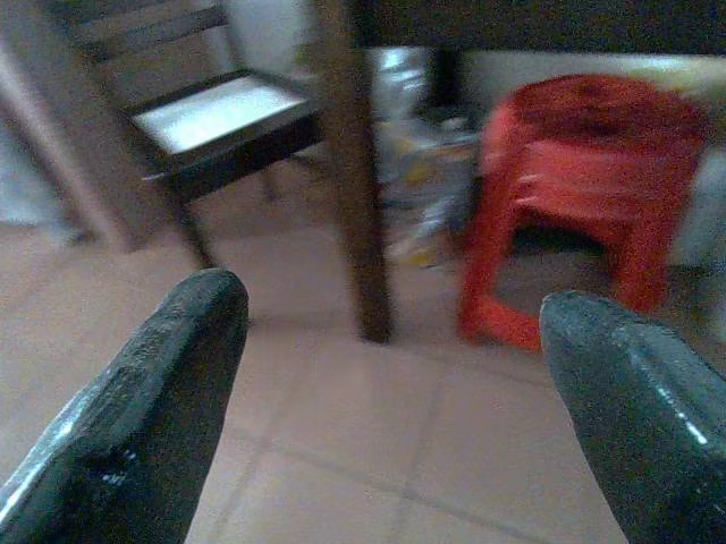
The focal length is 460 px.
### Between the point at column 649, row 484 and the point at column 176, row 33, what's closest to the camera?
Pretty sure it's the point at column 649, row 484.

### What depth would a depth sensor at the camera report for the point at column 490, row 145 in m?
I'd say 0.779m.

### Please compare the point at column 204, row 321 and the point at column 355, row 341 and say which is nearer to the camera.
I'd say the point at column 204, row 321.

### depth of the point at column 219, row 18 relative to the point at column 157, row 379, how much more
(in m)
About 0.992m further away.

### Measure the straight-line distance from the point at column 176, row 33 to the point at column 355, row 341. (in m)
Straight line: 0.782m.

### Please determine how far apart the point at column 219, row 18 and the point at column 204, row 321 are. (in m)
They're about 1.185m apart.

